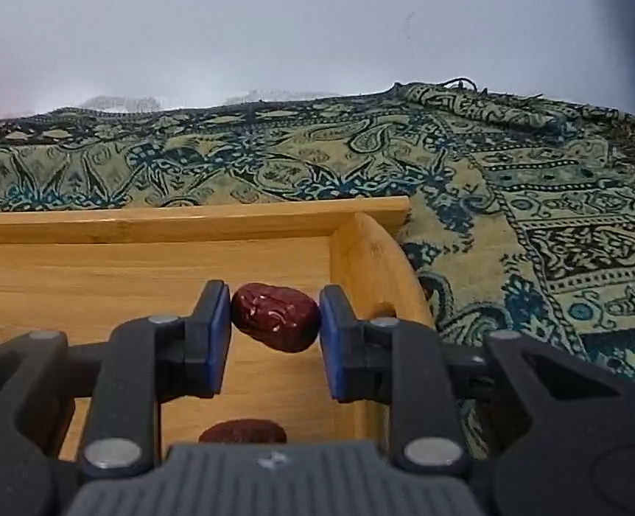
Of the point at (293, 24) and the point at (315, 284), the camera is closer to the point at (315, 284).
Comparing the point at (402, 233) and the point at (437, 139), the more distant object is the point at (437, 139).
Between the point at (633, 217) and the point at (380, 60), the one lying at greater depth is the point at (380, 60).
